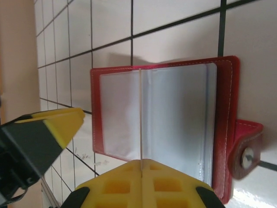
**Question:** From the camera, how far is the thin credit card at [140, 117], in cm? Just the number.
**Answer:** 17.3

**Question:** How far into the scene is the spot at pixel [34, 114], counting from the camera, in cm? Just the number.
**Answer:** 21.5

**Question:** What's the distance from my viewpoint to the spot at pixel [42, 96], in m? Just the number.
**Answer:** 0.546

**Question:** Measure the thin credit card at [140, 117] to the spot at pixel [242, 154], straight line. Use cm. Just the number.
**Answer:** 10.6

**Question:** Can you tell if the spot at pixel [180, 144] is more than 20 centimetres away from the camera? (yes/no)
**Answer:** no

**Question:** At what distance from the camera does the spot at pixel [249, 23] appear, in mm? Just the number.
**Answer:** 105

